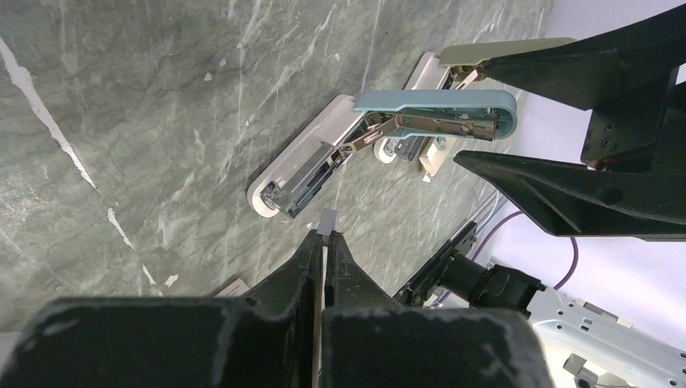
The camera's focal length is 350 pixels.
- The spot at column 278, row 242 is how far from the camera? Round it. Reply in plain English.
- 27 centimeters from the camera.
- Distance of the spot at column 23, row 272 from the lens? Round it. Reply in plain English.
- 15 centimeters.
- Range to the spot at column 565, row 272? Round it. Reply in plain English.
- About 76 centimeters.
